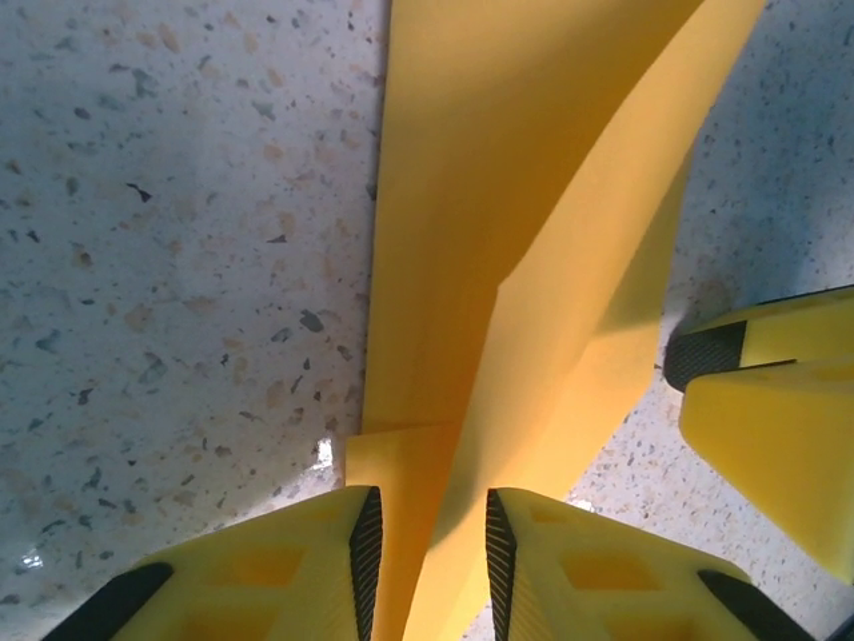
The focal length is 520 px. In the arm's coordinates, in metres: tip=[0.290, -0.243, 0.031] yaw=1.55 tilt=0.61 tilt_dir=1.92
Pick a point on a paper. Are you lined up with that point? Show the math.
Paper: at (543, 119)
Going straight down, the gripper lands at: (386, 465)
Gap right in the image ≈ 0.034 m
Gap up in the image ≈ 0.069 m
Image right, in the arm's axes = (cos(yaw), sin(yaw)) = (cos(1.55), sin(1.55)) = (0.021, 1.000)
Image up, in the arm's axes = (-sin(yaw), cos(yaw)) = (-1.000, 0.021)
Move = gap right · image right + gap up · image up = 0.034 · (0.021, 1.000) + 0.069 · (-1.000, 0.021) = (-0.068, 0.035) m
Target = tip + move = (0.290, -0.243) + (-0.068, 0.035) = (0.222, -0.208) m
Distance to move = √((-0.068)² + 0.035²) = 0.076 m
Lined up (within 0.02 m)? 0.076 ≥ 0.02, so no
